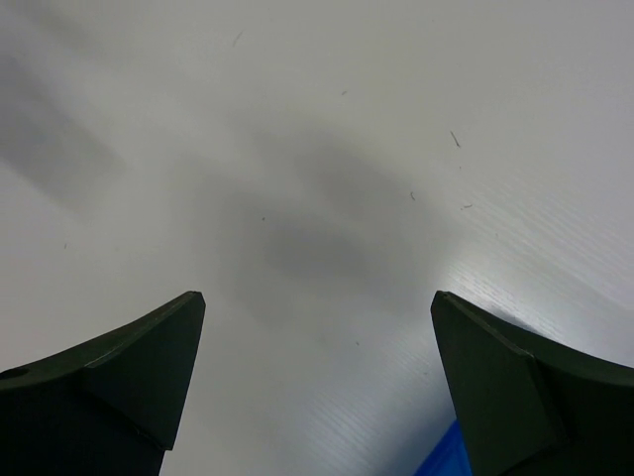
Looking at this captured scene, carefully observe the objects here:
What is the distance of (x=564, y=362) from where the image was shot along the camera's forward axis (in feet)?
0.261

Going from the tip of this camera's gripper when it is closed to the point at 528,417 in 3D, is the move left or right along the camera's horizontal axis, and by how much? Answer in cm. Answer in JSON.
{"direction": "right", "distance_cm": 4.6}

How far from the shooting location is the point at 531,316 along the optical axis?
10.99 inches

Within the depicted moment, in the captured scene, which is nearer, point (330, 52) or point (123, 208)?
point (330, 52)

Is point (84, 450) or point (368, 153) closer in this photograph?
point (84, 450)

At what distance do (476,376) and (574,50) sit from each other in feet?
0.910

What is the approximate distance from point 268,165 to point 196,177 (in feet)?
0.210

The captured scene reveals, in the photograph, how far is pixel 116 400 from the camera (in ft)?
0.280

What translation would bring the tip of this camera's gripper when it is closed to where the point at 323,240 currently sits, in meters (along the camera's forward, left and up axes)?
(0.159, -0.002, 0.023)

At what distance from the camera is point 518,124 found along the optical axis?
282mm

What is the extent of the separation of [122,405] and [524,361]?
3.54 inches

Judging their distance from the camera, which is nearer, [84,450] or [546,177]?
[84,450]

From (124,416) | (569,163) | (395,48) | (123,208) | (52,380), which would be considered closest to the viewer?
(52,380)

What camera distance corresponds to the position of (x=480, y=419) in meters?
0.105

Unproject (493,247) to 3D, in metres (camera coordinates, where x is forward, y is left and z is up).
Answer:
(0.284, -0.124, -0.003)

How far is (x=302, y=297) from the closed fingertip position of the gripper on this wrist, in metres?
0.164

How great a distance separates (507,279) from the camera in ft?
0.926

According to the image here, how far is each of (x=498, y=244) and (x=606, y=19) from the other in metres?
0.174

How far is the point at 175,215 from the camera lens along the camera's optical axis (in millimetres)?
331

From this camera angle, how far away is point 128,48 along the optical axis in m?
0.340

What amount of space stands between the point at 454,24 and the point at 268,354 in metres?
0.293

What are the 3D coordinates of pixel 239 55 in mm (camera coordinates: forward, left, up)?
(321, 71, 155)

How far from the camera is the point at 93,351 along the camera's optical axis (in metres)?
0.088

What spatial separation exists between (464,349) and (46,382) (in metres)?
0.104

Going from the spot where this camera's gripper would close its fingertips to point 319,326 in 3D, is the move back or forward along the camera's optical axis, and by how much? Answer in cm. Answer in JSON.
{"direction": "forward", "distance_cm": 15.9}

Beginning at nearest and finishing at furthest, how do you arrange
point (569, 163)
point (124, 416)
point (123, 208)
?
point (124, 416)
point (569, 163)
point (123, 208)

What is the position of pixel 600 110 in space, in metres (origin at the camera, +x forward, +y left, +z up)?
(0.272, -0.195, 0.093)
